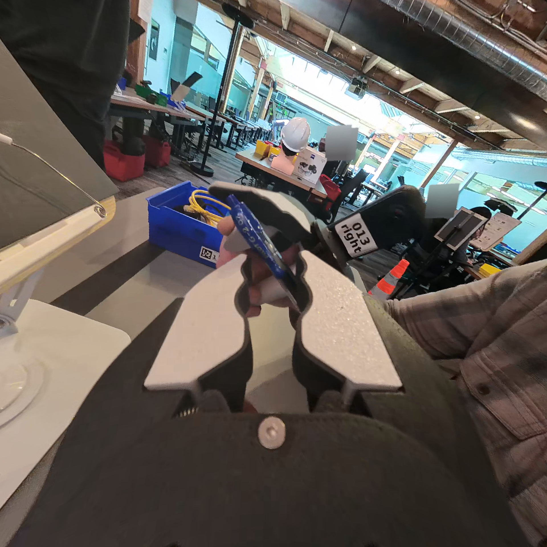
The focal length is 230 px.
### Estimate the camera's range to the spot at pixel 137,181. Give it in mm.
About 2502 millimeters from the camera.

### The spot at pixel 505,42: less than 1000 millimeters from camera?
No.

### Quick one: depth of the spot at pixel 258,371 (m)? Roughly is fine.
0.36 meters.

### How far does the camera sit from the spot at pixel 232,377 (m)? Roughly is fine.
I'd estimate 0.07 meters.

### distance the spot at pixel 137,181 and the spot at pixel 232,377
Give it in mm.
The distance is about 3023 millimeters.

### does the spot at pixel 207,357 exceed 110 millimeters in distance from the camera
No.

